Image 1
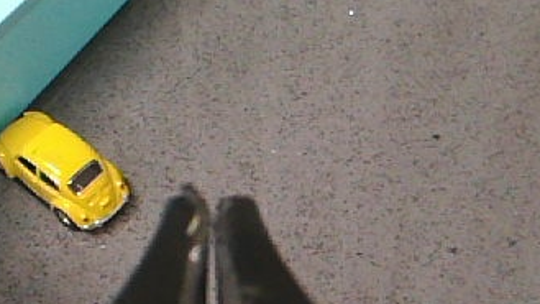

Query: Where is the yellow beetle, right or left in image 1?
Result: left
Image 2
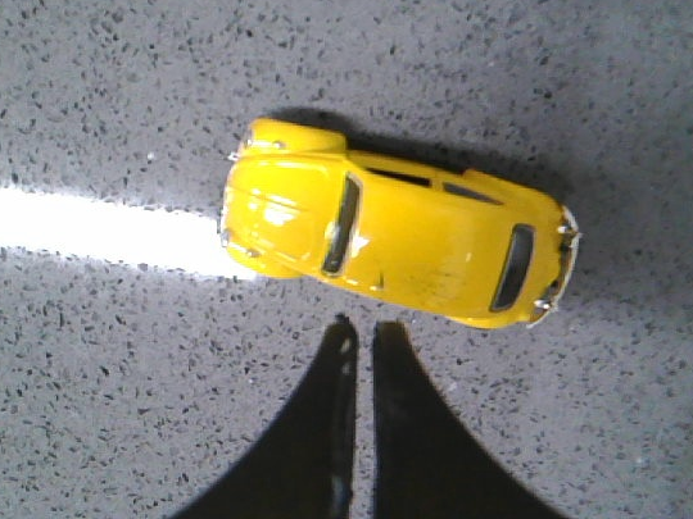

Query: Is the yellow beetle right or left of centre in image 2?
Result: right
